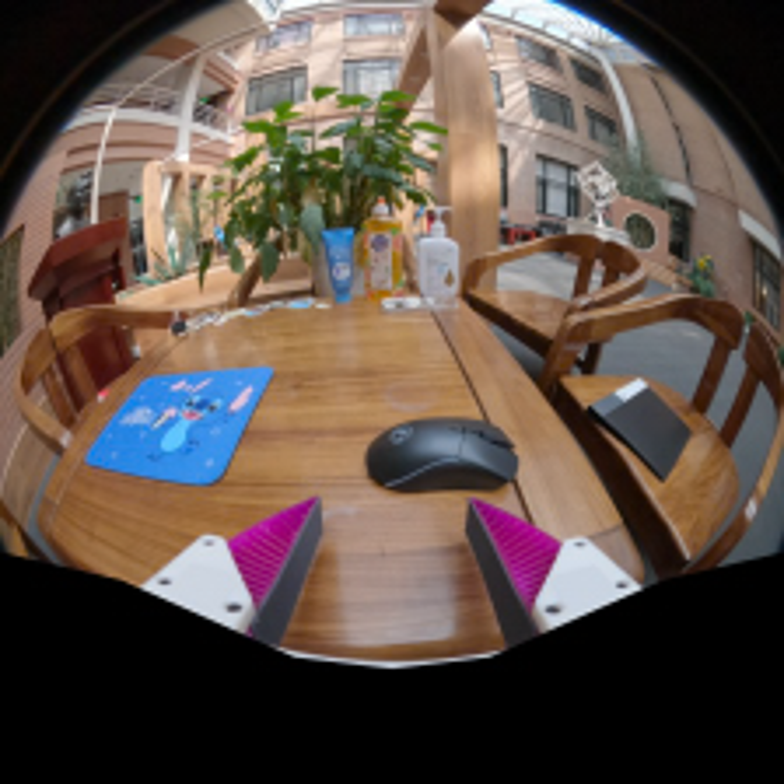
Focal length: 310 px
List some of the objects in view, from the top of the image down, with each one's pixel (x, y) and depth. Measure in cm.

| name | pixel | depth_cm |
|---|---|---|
| yellow soap bottle | [383, 232] | 55.0 |
| blue tube | [337, 243] | 57.0 |
| white pump bottle | [439, 253] | 57.9 |
| wooden chair | [533, 320] | 98.0 |
| blue mouse pad | [173, 428] | 28.8 |
| black computer mouse | [442, 453] | 22.0 |

